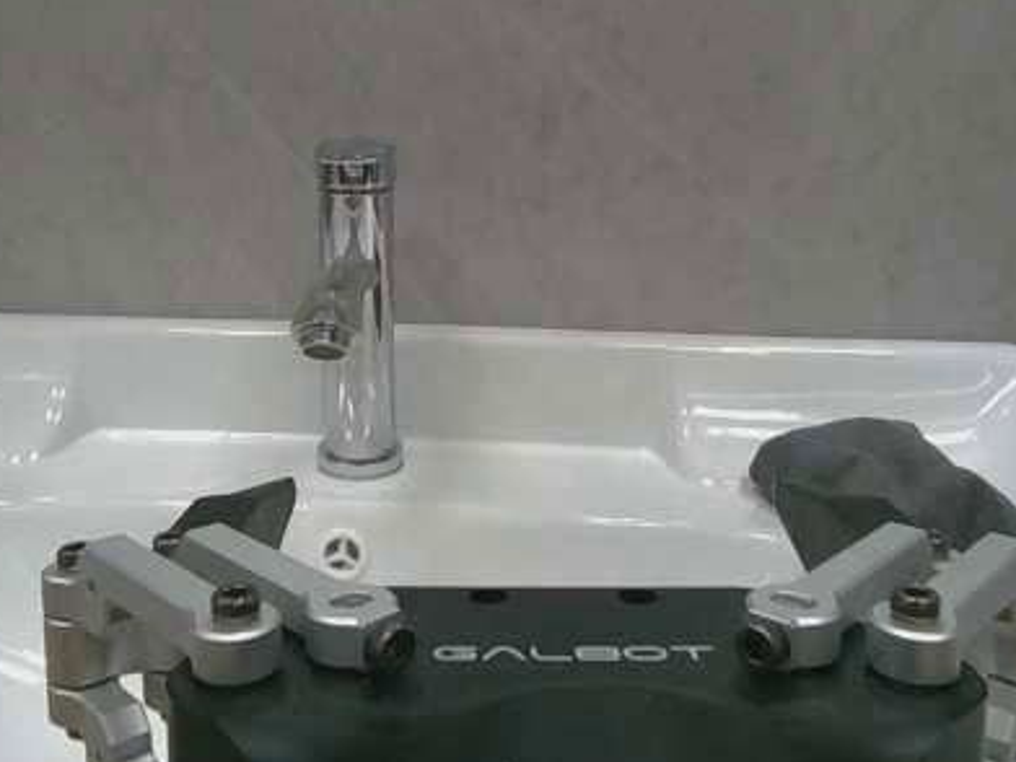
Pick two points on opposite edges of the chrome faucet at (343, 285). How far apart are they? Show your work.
True span ≈ 18.4 cm
Opposite edges: (341, 141), (347, 472)
Span in the image = sqrt((347 - 341)^2 + (472 - 141)^2) = 331 px
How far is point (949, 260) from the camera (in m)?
0.599
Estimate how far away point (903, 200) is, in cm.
59.3
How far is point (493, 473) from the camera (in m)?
0.569
